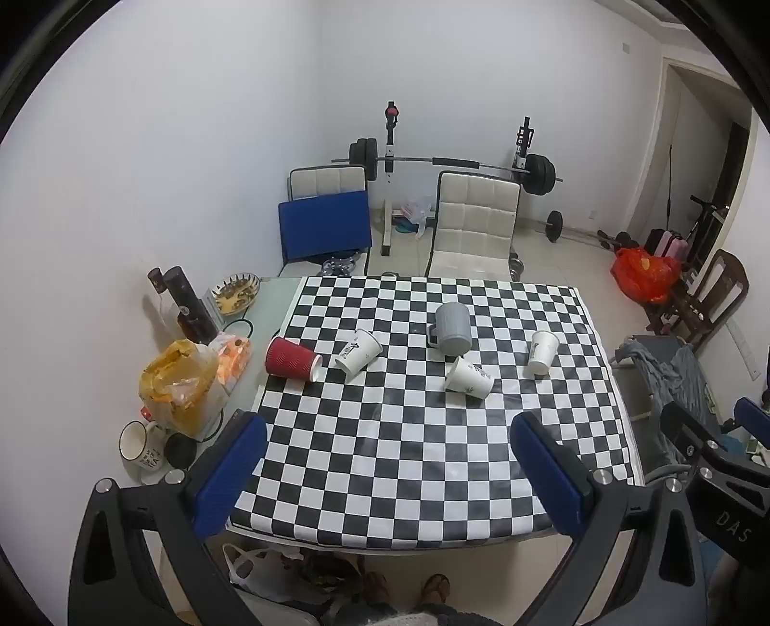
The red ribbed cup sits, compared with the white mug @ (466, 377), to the left in the photo.
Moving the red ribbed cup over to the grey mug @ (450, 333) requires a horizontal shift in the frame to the right.
